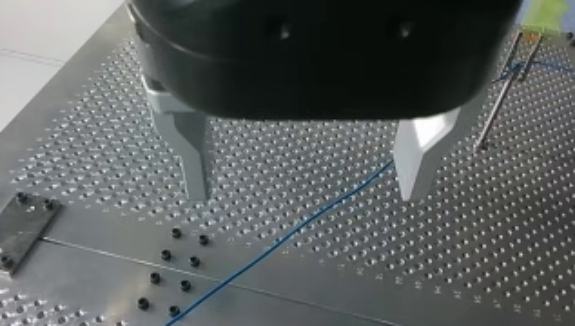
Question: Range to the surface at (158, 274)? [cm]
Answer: 54.0

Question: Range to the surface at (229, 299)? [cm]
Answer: 53.1

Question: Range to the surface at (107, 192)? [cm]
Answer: 61.6

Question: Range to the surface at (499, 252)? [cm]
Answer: 62.1

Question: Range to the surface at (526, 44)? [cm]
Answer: 99.8

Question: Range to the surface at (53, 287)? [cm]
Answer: 51.6

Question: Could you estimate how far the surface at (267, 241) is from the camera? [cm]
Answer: 59.1

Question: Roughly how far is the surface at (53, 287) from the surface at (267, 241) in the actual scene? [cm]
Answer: 21.7

